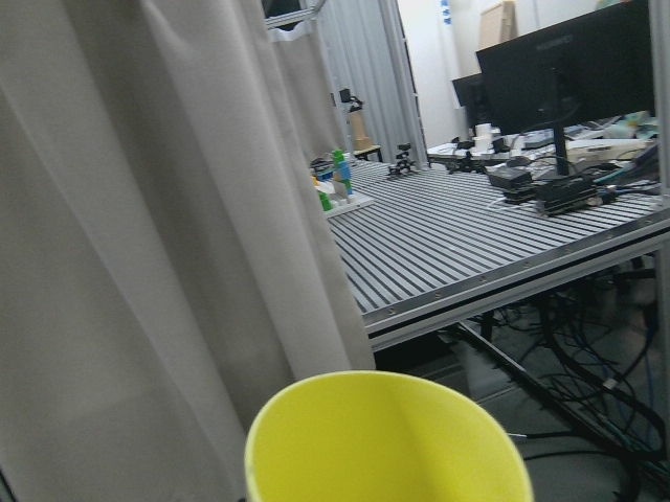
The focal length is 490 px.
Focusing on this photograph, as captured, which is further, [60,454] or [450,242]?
[450,242]

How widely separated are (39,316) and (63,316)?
0.026 m

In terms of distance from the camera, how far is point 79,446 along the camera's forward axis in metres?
0.623

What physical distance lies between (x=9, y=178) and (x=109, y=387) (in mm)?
282

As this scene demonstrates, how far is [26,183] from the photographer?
0.561 m

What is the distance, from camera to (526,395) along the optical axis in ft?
5.209

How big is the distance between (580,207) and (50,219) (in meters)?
0.928

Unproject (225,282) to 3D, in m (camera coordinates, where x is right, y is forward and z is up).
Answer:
(-0.148, 0.659, -0.041)

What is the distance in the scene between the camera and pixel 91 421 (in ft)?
2.049

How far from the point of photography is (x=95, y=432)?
2.059ft

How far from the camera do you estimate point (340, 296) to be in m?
0.727

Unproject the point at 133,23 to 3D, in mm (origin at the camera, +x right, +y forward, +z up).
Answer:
(-239, 574, 272)

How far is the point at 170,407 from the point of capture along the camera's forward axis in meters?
0.651

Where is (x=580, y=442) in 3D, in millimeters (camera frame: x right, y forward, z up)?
(680, 1342, -527)

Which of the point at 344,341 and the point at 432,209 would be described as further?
the point at 432,209

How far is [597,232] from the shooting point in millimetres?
850

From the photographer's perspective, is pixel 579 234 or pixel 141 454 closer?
pixel 141 454

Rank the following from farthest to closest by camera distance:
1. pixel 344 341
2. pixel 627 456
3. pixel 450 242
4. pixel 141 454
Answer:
pixel 627 456 → pixel 450 242 → pixel 344 341 → pixel 141 454

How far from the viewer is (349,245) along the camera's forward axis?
1.187 metres

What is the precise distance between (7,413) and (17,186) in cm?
27.7

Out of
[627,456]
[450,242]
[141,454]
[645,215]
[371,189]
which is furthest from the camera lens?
[371,189]

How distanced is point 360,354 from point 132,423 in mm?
333

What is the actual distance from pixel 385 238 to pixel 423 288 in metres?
0.327
